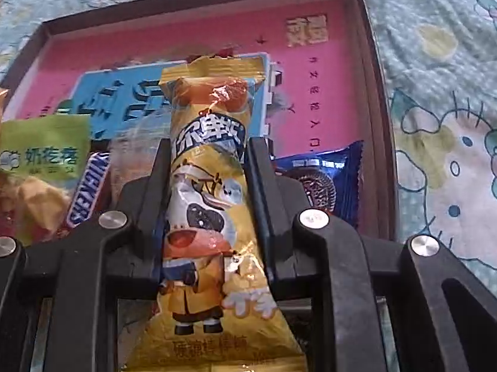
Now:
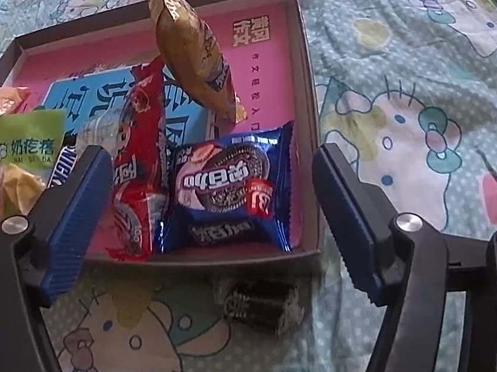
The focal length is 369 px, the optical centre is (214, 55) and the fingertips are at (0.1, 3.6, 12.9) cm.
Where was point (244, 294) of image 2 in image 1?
[302, 337]
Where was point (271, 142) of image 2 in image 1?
[337, 166]
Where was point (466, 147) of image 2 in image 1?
out of view
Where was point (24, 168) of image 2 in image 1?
[45, 180]
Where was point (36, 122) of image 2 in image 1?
[56, 128]
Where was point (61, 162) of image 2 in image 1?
[90, 171]
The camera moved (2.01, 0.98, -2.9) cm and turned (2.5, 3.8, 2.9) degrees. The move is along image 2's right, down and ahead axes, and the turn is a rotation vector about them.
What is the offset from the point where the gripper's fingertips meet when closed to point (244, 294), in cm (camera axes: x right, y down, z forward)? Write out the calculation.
In image 1: (302, 337)
Lens distortion: too large to triangulate
Depth by eye ≈ 14.0 cm
Right of the camera ≈ 1.4 cm
Down from the camera ≈ 10.8 cm
Offset = (right, down, depth) - fingertips = (1.4, 10.8, 14.0) - (0.1, 3.6, 12.9) = (1.3, 7.2, 1.1) cm
Between the fingers? no
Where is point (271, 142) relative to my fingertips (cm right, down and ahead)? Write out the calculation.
In image 1: (337, 166)
Lens distortion: too large to triangulate
Depth by eye ≈ 18.8 cm
Right of the camera ≈ 3.0 cm
Down from the camera ≈ 4.6 cm
Offset = (right, down, depth) - fingertips = (3.0, 4.6, 18.8) - (0.1, 3.6, 12.9) = (2.9, 1.0, 5.9) cm
Between the fingers? no
